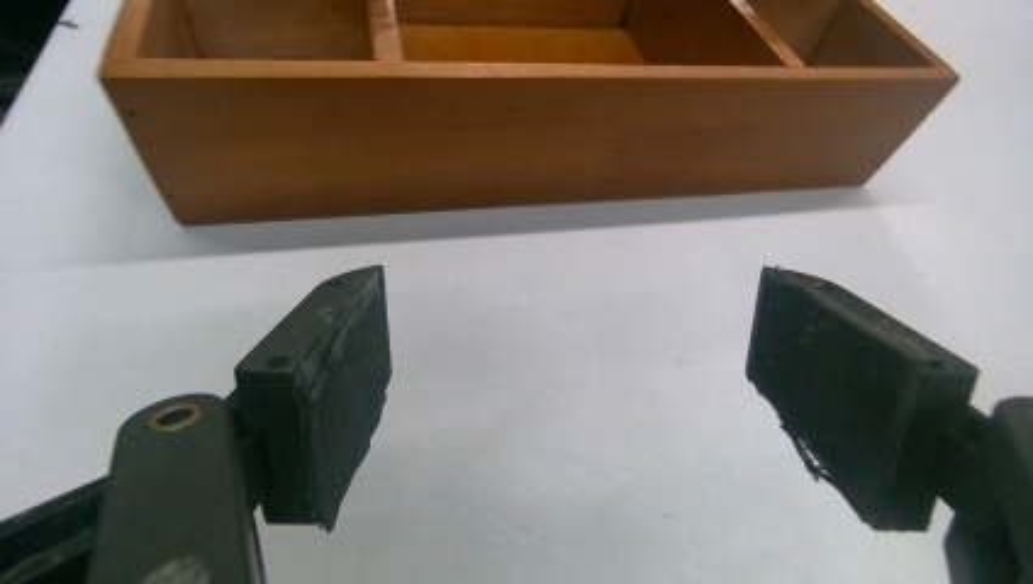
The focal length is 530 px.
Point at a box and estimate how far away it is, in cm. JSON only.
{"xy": [310, 108], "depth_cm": 13.7}
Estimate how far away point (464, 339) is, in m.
0.151
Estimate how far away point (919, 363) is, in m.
0.064
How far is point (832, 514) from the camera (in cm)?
13.5
